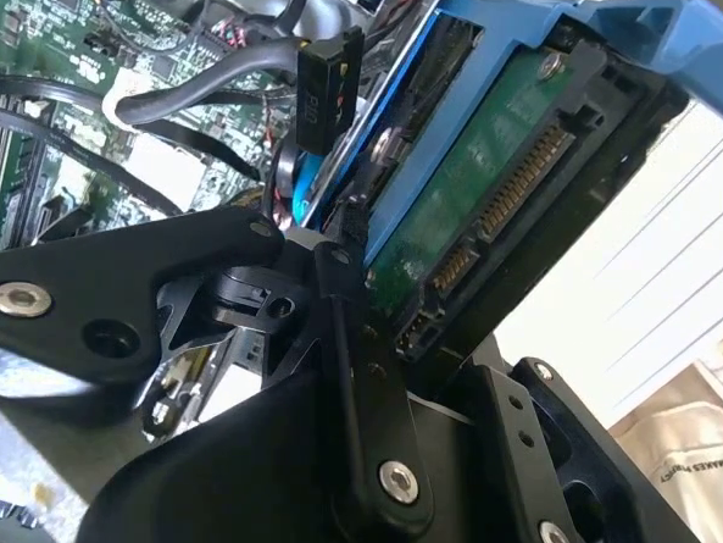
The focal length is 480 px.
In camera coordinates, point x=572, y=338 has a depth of 40.1 cm.
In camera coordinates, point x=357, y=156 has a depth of 17.9 cm.
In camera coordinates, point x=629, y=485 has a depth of 8.9 cm.
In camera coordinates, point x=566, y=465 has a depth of 10.0 cm.
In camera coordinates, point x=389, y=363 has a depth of 8.5 cm.
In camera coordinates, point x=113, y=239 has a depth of 8.1 cm.
